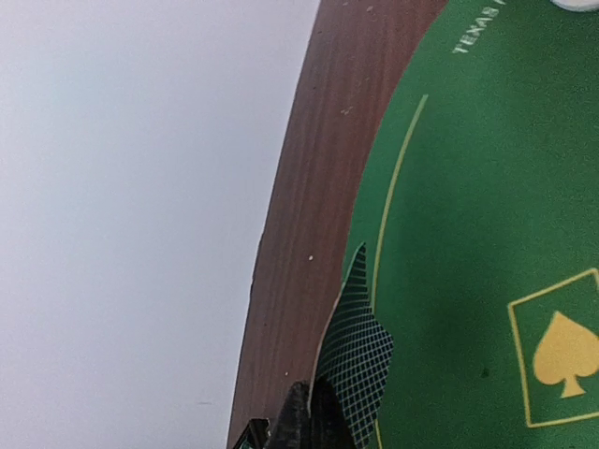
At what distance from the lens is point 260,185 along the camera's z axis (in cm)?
40.9

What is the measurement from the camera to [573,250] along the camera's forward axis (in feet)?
0.313

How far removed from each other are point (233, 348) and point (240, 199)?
0.197 meters

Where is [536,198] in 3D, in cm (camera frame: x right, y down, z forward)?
(10.1, -1.6, 11.4)

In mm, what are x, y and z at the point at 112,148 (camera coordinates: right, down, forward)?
(-231, -101, 314)

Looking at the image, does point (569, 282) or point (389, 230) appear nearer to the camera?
point (569, 282)

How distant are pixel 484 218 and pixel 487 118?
5.6 cm

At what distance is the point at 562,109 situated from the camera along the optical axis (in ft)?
0.344

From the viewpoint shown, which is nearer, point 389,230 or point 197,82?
point 389,230

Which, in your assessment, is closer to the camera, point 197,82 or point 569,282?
point 569,282

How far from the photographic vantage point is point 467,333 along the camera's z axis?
13.2 centimetres

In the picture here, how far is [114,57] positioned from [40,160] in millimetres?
157

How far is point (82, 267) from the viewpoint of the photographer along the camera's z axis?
0.982 feet

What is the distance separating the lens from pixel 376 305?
192mm

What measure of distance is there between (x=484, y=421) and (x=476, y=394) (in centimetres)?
1.4

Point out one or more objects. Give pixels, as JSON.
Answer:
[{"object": "grey-backed card", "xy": [360, 351]}]

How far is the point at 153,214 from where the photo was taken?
344 millimetres

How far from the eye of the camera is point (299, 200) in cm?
32.7
